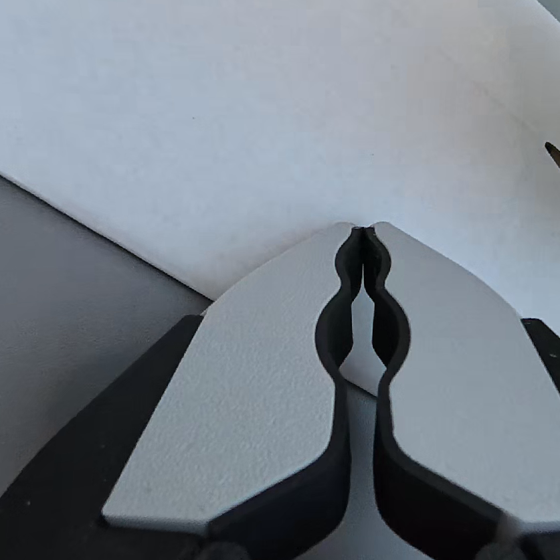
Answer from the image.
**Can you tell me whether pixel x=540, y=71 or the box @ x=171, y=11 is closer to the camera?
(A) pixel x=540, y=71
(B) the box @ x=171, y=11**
B

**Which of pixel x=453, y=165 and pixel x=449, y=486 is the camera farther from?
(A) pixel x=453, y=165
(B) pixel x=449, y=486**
A

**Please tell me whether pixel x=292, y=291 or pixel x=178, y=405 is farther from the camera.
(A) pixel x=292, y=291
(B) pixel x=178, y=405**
A

